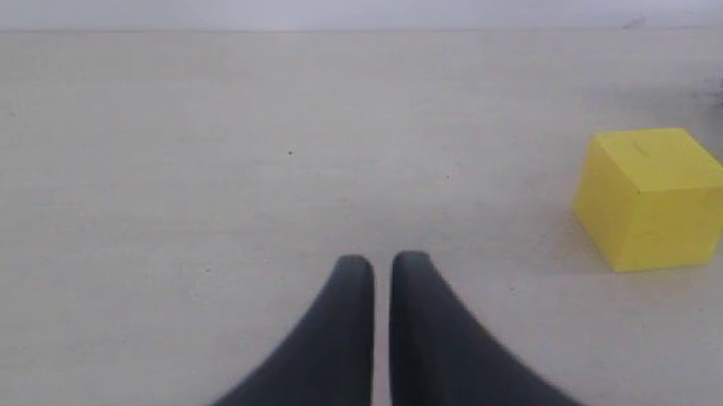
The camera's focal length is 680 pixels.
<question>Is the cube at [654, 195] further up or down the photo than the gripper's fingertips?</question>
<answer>Up</answer>
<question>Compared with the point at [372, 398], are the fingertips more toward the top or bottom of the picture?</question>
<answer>Top</answer>
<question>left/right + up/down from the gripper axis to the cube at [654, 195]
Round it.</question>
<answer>0.14 m right / 0.08 m down</answer>
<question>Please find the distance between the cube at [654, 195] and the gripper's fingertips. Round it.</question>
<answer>Around 0.28 m</answer>
